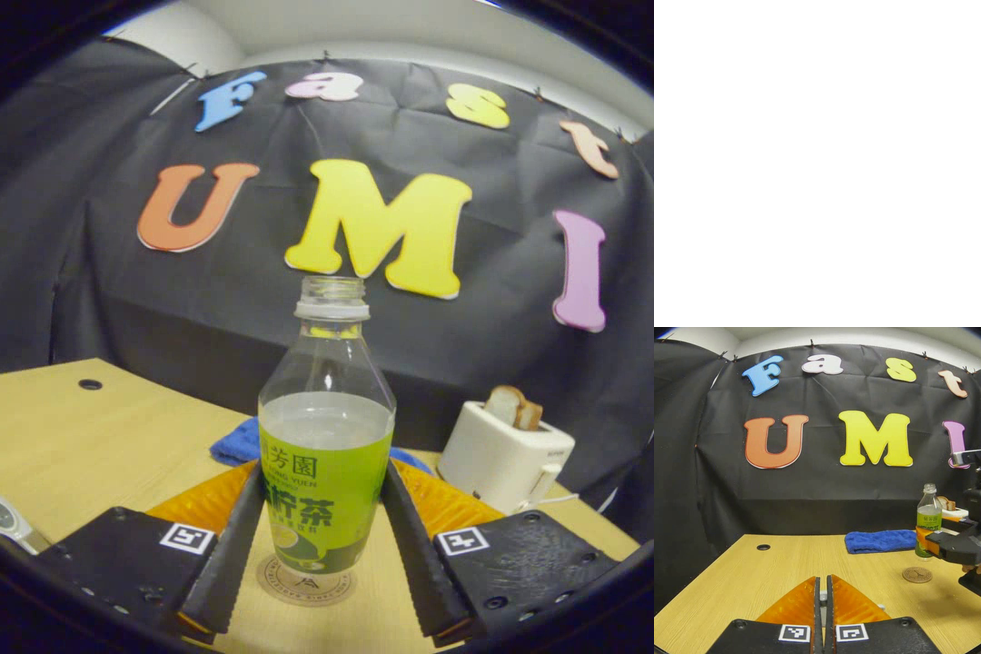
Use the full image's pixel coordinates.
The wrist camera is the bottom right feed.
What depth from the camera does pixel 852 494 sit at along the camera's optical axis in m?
0.73

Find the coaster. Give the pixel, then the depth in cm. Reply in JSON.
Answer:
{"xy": [917, 574], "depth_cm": 36.9}

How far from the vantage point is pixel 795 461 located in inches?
29.62

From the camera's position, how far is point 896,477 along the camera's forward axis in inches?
28.50

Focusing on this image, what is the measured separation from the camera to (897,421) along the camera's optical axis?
0.72 meters

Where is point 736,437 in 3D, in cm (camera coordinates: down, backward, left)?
(-30.5, -75.9, 39.3)

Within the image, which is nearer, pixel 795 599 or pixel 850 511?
pixel 795 599

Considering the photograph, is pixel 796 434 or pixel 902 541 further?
pixel 796 434

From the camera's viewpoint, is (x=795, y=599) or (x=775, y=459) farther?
(x=775, y=459)

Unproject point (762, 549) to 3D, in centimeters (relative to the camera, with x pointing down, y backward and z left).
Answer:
(24.6, -59.5, 20.5)

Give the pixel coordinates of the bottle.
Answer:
[929, 521]

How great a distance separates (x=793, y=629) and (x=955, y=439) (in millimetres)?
1016

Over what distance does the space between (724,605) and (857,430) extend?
85.1cm

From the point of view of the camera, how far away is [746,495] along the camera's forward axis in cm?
74.7

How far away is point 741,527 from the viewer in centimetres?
76.4

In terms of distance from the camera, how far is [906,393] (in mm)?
720

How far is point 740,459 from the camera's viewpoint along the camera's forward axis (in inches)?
29.69

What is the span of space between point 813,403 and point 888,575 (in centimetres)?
86.4

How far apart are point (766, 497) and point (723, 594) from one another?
507 millimetres
